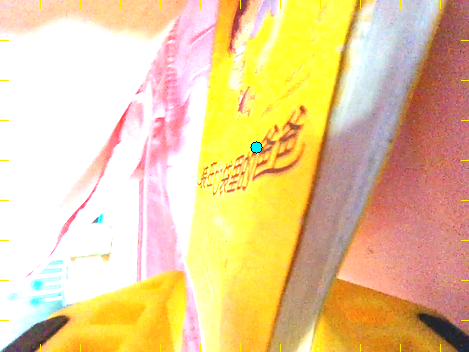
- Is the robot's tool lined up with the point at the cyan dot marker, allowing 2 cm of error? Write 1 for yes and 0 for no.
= 0
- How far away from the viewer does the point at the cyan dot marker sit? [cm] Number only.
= 8.6
